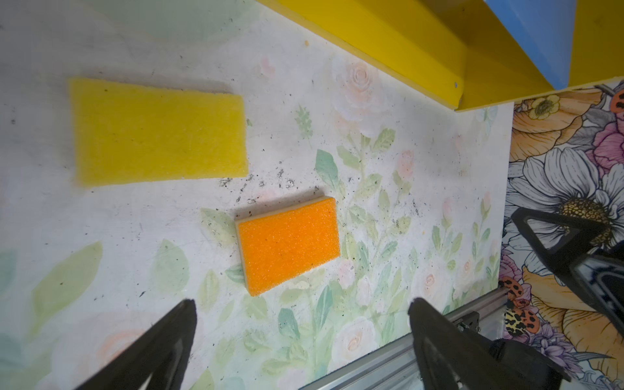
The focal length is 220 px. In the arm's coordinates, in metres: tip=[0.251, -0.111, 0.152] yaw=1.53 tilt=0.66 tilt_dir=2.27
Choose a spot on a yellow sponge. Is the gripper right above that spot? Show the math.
Yellow sponge: pixel (150, 134)
Where the gripper would land: (228, 237)
Offset right in the image ≈ -0.062 m
Offset up in the image ≈ 0.087 m
Image right, in the arm's axes = (cos(yaw), sin(yaw)) = (cos(1.53), sin(1.53)) = (0.041, 0.999)
Image up, in the arm's axes = (-sin(yaw), cos(yaw)) = (-0.999, 0.041)
Move = offset right × image right + offset up × image up = -0.062 × (0.041, 0.999) + 0.087 × (-0.999, 0.041) = (-0.089, -0.058) m
Target = tip + move = (0.251, -0.111) + (-0.089, -0.058) = (0.162, -0.169) m
Distance to move = √((-0.089)² + (-0.058)²) = 0.106 m
Lined up (within 0.02 m)? 0.106 ≥ 0.02, so no
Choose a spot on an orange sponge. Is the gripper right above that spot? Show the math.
Orange sponge: pixel (289, 240)
Where the gripper would land: (228, 237)
Offset right in the image ≈ 0.057 m
Offset up in the image ≈ -0.006 m
Image right, in the arm's axes = (cos(yaw), sin(yaw)) = (cos(1.53), sin(1.53)) = (0.041, 0.999)
Image up, in the arm's axes = (-sin(yaw), cos(yaw)) = (-0.999, 0.041)
Move = offset right × image right + offset up × image up = 0.057 × (0.041, 0.999) + (-0.006) × (-0.999, 0.041) = (0.008, 0.057) m
Target = tip + move = (0.251, -0.111) + (0.008, 0.057) = (0.259, -0.054) m
Distance to move = √(0.008² + 0.057²) = 0.058 m
Lined up (within 0.02 m)? 0.058 ≥ 0.02, so no
